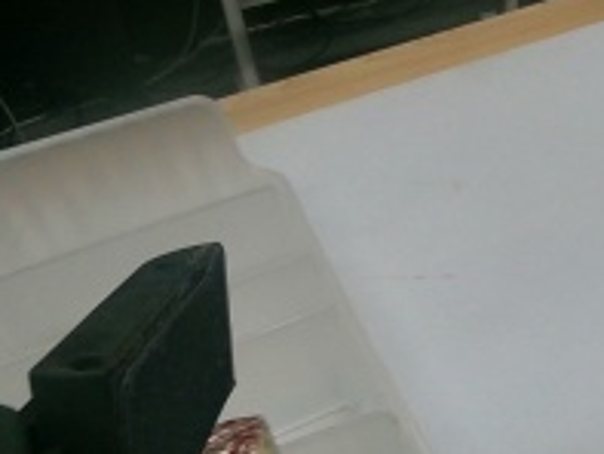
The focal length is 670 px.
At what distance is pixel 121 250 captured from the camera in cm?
28.9

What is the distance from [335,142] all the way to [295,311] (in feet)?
0.497

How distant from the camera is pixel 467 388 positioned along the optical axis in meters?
0.268

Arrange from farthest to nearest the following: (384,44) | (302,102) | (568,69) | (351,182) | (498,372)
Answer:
(384,44) → (302,102) → (568,69) → (351,182) → (498,372)

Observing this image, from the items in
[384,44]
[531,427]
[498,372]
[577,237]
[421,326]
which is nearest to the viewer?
[531,427]

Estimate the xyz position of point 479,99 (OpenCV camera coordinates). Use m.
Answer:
(0.116, -0.083, 0.426)

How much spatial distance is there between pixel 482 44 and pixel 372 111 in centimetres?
13.3

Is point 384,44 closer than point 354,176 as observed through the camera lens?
No

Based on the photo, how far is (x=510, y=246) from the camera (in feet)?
1.056

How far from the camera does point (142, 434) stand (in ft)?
0.237

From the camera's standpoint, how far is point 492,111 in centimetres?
41.1

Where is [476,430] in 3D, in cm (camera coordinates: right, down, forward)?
(6.9, 8.0, 25.3)

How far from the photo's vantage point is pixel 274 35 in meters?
1.894

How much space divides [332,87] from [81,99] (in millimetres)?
1248

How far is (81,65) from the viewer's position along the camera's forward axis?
1.552 m

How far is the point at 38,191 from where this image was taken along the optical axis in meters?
0.305

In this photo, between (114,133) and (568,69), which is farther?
(568,69)

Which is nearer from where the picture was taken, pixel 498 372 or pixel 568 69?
pixel 498 372

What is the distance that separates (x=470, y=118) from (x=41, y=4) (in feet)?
4.229

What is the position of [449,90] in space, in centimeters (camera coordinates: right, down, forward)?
(9.9, -9.1, 43.8)

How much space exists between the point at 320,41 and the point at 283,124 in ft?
4.890

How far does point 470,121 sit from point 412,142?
0.041 m

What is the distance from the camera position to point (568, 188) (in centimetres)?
34.5
